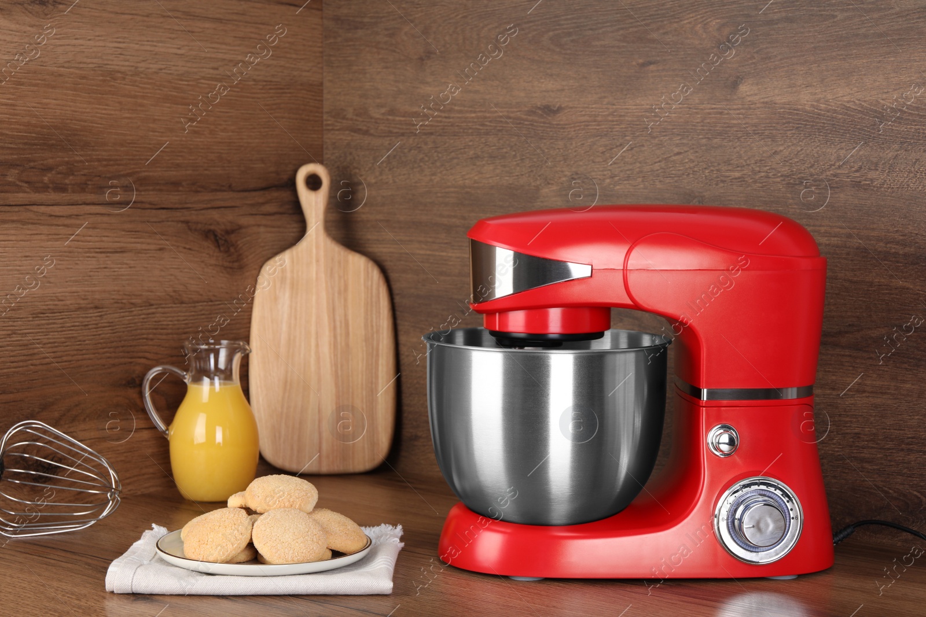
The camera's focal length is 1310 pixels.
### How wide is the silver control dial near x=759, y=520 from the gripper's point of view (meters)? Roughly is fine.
0.08 m or so.

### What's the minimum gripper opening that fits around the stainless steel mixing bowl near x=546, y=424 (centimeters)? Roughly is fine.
Maybe 20 cm.

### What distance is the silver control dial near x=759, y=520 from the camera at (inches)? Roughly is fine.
It's roughly 45 in from the lens.

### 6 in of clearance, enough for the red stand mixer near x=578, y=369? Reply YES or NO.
NO

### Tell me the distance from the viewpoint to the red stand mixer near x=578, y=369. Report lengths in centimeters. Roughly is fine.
I'd estimate 113 cm.

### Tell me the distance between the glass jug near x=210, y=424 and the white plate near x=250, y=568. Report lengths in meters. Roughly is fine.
Roughly 0.31 m.

